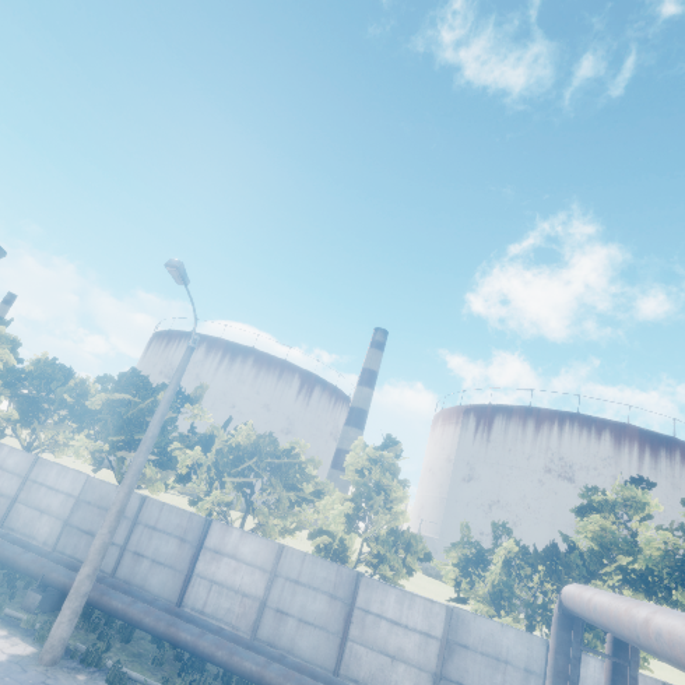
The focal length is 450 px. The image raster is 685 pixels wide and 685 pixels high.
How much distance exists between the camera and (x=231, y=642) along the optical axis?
514 inches

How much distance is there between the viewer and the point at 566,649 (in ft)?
30.1

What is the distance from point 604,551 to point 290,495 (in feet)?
45.0

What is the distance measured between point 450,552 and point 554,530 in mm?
61798

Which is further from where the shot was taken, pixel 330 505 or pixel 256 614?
pixel 330 505

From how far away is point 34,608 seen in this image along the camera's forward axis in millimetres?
13612

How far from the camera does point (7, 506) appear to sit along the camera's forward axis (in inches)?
731

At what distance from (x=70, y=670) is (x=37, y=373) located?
18.1m

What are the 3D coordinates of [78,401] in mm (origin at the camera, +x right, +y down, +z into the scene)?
(-12651, 2925, 21609)

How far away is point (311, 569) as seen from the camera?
15310mm

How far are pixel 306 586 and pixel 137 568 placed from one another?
6.35 metres

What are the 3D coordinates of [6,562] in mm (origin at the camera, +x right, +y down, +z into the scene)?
(-10642, 7019, 14404)

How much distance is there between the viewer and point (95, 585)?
44.9 ft

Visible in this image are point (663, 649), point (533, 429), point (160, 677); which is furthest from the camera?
point (533, 429)

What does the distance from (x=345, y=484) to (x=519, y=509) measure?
90.5 feet

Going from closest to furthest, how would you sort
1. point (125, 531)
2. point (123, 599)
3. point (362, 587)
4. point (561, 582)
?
1. point (123, 599)
2. point (362, 587)
3. point (561, 582)
4. point (125, 531)

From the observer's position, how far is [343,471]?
75086mm

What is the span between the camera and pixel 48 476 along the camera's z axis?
18769 mm

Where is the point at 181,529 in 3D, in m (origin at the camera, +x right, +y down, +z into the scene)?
(-5.91, 6.89, 16.62)

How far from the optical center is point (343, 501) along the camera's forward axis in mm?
18367

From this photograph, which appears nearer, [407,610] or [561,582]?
[407,610]

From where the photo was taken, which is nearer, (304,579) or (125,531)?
(304,579)

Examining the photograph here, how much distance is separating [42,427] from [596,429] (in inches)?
2931
